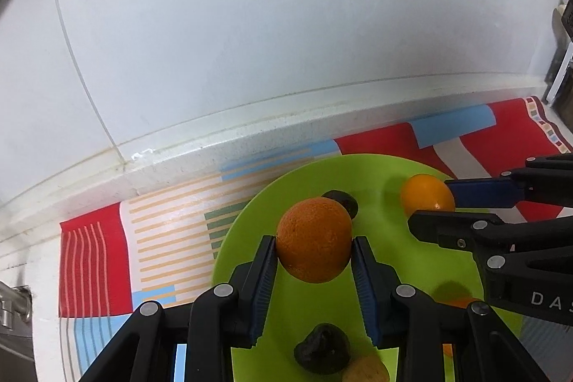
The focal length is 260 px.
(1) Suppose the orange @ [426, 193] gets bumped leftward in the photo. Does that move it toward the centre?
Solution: yes
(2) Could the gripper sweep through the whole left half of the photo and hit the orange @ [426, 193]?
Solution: no
